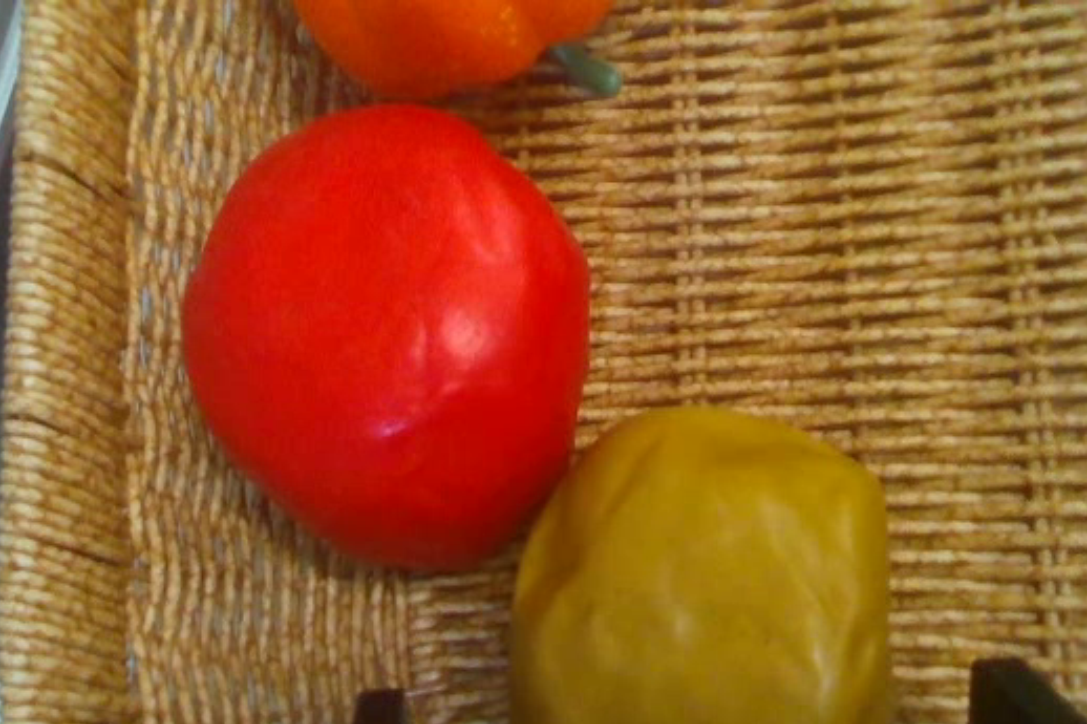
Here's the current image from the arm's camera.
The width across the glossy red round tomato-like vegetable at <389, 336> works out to 74 millimeters.
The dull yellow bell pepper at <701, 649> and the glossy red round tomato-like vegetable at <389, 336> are 67 millimeters apart.
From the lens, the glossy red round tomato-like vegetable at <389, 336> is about 198 millimeters away.
